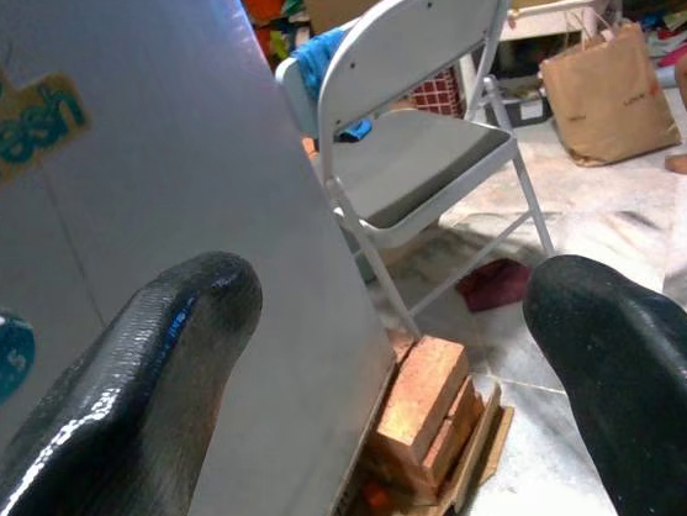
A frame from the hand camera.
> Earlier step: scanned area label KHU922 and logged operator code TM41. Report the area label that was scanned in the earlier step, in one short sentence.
The scanned area label was KHU922.
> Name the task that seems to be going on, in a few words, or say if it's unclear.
Unclear; the gripper is open and holding nothing.
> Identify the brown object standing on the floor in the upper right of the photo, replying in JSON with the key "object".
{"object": "paper bag"}
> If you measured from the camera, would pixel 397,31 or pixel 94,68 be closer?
Pixel 94,68, it seems.
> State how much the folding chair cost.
The photo can't show what the folding chair cost, so I can't tell.
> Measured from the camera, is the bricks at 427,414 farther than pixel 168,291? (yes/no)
yes
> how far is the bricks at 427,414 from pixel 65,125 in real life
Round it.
My estimate is 0.61 m.
